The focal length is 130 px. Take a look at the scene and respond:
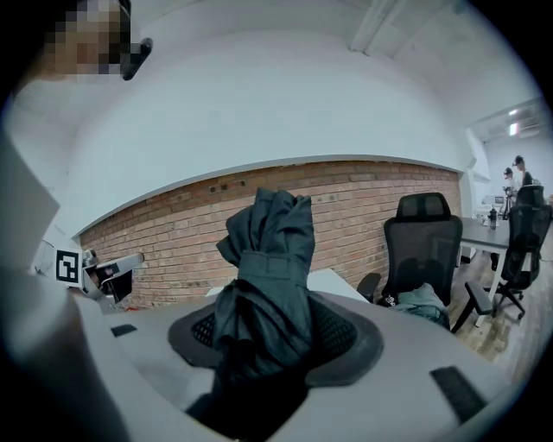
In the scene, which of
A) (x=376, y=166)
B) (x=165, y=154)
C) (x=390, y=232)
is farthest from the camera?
(x=376, y=166)

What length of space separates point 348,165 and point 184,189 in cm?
108.4

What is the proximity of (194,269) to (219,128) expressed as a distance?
872 millimetres

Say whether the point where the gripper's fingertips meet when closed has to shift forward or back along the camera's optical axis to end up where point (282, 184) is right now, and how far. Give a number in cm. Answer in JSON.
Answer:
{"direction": "forward", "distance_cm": 64.4}

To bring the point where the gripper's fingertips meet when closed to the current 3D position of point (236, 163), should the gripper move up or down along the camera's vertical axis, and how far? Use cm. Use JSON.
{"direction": "up", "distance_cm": 35.9}

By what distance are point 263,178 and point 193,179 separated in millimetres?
400

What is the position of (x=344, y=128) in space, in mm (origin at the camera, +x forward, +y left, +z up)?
(623, -406, 577)

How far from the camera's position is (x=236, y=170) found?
653 millimetres

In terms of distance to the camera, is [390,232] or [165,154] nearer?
[165,154]

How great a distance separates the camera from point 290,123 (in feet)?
1.987

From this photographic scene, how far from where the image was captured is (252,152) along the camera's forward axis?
0.605 m

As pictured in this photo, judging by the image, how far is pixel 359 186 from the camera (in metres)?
0.776

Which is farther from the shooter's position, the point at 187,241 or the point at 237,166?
the point at 187,241

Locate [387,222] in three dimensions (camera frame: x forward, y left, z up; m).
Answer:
(0.729, -0.754, 0.015)

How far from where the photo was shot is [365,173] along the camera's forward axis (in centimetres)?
77.3

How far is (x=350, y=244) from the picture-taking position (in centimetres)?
79.1

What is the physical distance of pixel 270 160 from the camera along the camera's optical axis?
0.613 metres

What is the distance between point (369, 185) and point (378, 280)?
0.627m

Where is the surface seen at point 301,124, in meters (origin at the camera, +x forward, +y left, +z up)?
(0.610, -0.141, 0.551)

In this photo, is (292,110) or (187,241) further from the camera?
(187,241)

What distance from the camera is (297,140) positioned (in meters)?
0.614

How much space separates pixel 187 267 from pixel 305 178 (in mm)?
951

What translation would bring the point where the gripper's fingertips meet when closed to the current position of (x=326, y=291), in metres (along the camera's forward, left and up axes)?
(0.450, -0.242, -0.264)

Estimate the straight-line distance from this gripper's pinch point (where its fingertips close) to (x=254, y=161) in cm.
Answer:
63.2

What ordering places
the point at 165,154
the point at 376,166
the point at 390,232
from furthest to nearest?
the point at 376,166 → the point at 390,232 → the point at 165,154

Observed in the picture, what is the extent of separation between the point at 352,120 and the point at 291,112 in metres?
0.391

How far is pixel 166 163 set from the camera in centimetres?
57.6
